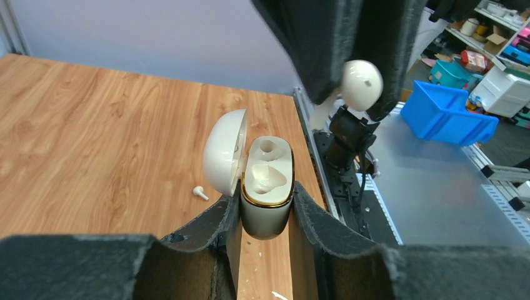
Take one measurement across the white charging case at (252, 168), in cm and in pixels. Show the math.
True size ≈ 5.0 cm
Opposite edges: (217, 121), (288, 215)
Size in the image = √((288 − 217)² + (215 − 121)²) = 118 px
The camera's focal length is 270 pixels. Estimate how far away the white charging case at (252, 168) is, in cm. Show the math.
Depth = focal length × true size / size in the image = 270 × 5.0 / 118 = 11.4 cm
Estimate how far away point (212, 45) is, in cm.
71.8
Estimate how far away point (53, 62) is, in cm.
64.5
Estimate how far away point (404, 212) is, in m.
0.570
